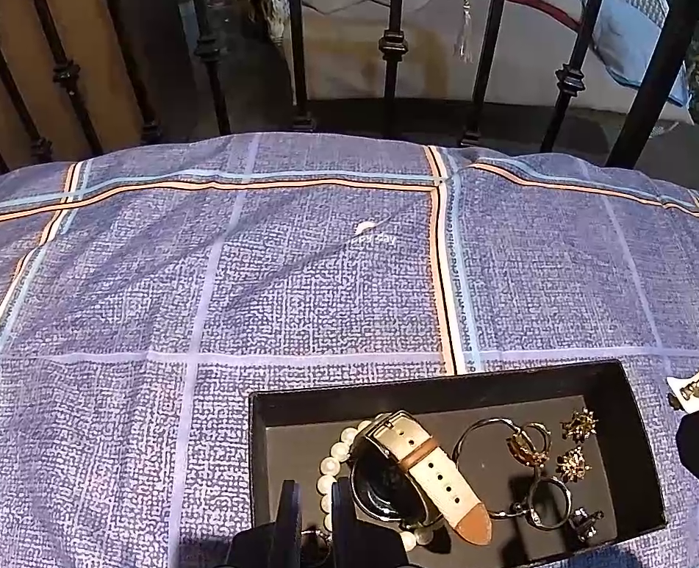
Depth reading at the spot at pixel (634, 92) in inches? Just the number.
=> 34.7
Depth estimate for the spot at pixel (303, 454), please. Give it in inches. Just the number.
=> 8.4
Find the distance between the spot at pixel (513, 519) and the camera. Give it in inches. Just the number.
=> 7.8
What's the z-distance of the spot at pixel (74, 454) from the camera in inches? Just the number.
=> 7.7
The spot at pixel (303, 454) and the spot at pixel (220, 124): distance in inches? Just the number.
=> 20.5
